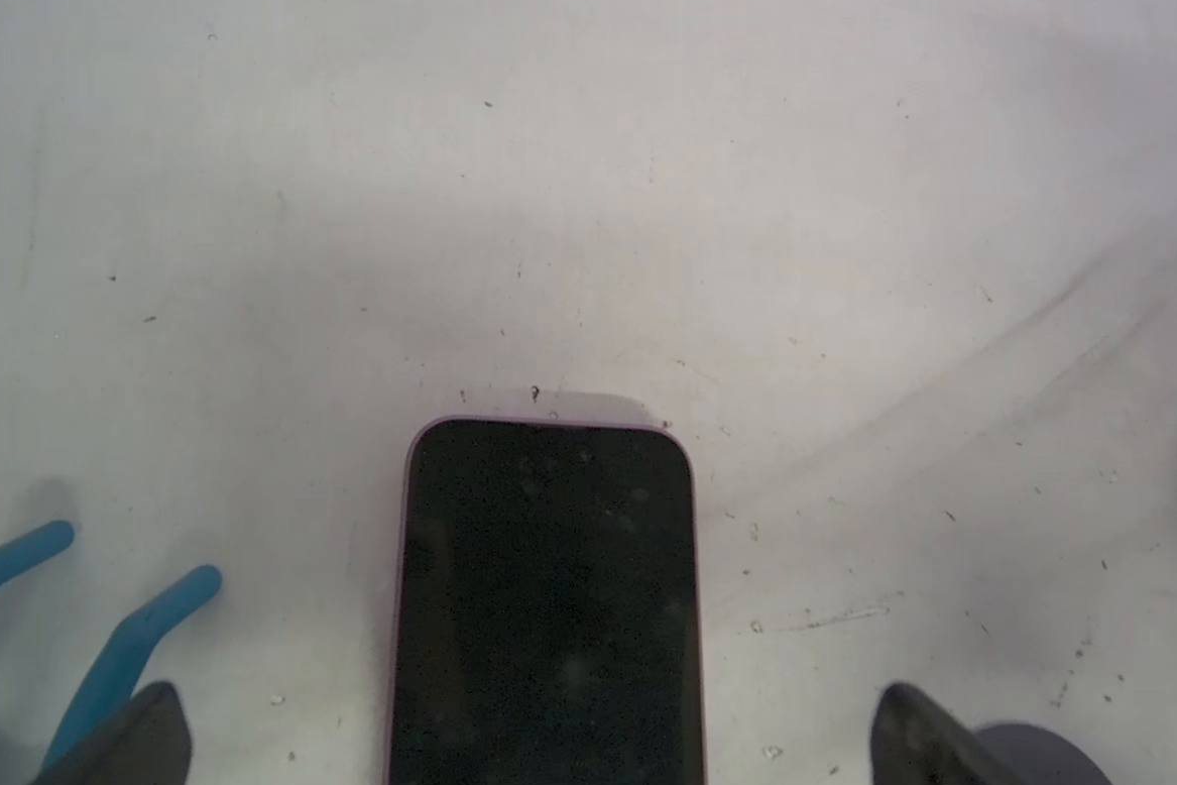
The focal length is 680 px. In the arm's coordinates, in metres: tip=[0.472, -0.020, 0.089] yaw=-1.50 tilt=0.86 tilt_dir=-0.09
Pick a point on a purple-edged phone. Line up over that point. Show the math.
Purple-edged phone: pixel (543, 559)
Spot straight below the gripper: (488, 687)
Offset right in the picture ≈ 0.012 m
Offset up in the picture ≈ 0.025 m
Picture right, in the arm's axes = (cos(yaw), sin(yaw)) = (cos(-1.50), sin(-1.50)) = (0.071, -0.997)
Picture up, in the arm's axes = (-sin(yaw), cos(yaw)) = (0.997, 0.071)
Move = offset right × picture right + offset up × picture up = 0.012 × (0.071, -0.997) + 0.025 × (0.997, 0.071) = (0.026, -0.010) m
Target = tip + move = (0.472, -0.020) + (0.026, -0.010) = (0.498, -0.030) m
Distance to move = √(0.026² + (-0.010)²) = 0.028 m
Already lined up (within 0.02 m)? 0.028 ≥ 0.02, so no
